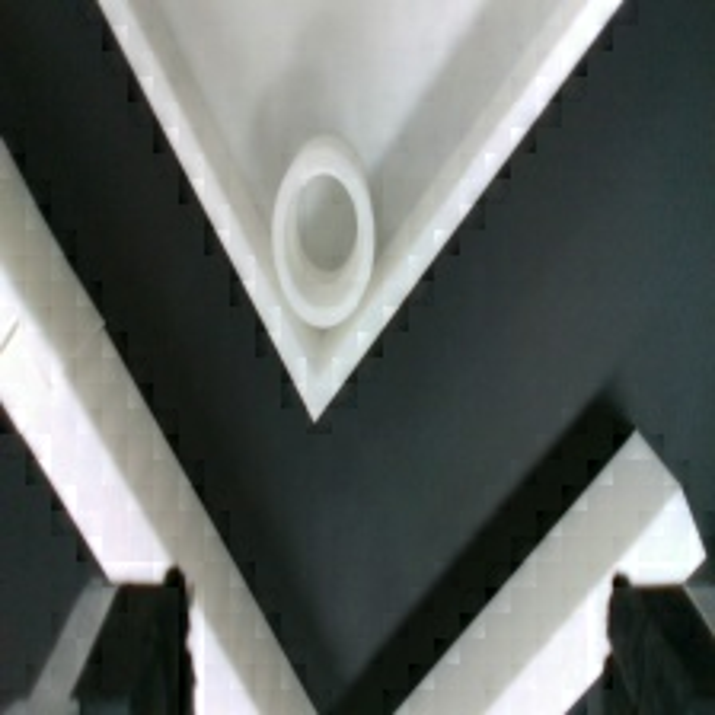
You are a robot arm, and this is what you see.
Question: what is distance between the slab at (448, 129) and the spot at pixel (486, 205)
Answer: Approximately 2.2 centimeters

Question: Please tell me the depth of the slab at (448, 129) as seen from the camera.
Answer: Approximately 18.2 centimeters

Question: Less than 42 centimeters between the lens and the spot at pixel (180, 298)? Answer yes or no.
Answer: Yes

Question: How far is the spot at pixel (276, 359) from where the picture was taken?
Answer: Approximately 19.6 centimeters

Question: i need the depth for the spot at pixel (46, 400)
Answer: Approximately 16.8 centimeters

